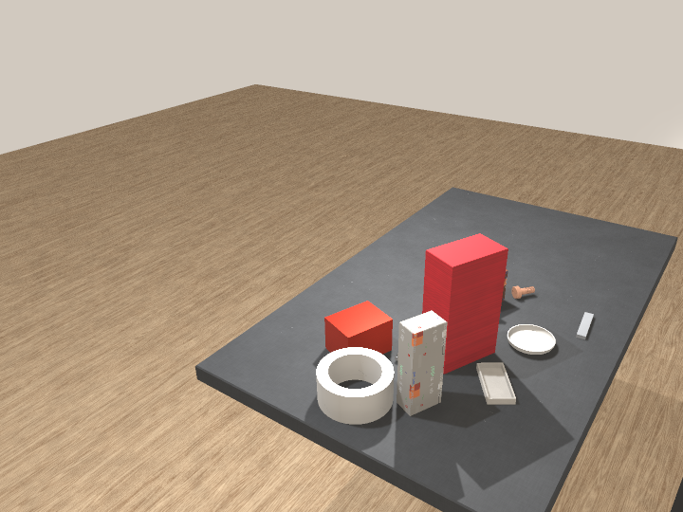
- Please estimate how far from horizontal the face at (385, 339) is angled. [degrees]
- approx. 90 degrees
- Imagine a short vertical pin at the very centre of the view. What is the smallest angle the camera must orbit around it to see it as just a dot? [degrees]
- approx. 62 degrees
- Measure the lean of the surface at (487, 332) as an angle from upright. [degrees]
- approx. 0 degrees
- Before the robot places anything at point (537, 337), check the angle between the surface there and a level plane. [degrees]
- approx. 2 degrees
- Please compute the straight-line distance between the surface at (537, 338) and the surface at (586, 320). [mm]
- approx. 107 mm
